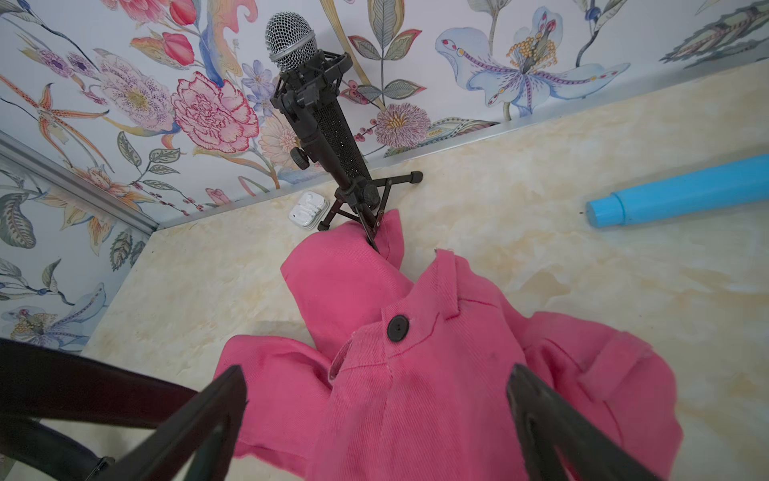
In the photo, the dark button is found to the right of the gripper.
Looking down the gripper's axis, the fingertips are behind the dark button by 81 millimeters.
